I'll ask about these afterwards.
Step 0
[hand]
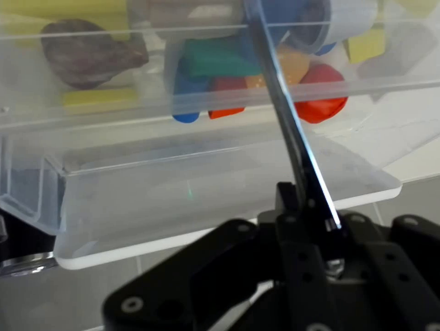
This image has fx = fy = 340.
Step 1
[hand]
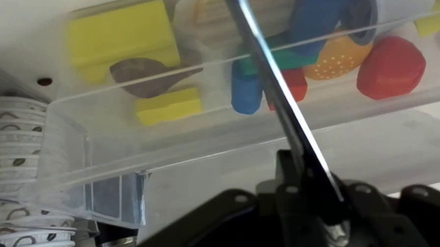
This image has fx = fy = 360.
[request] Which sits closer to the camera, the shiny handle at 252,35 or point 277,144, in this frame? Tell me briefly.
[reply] I'd say the shiny handle at 252,35.
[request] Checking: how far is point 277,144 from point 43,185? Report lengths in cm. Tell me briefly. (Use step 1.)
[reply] Estimated: 27.6 centimetres.
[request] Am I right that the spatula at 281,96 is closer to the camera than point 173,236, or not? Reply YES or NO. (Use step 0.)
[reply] YES
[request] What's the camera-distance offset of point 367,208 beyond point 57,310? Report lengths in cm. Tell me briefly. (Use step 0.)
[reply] Looks like 10.9 centimetres.
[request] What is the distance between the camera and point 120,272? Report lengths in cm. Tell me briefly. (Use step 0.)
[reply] 47.7 centimetres from the camera.
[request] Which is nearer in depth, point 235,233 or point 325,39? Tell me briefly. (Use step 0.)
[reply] Point 235,233.
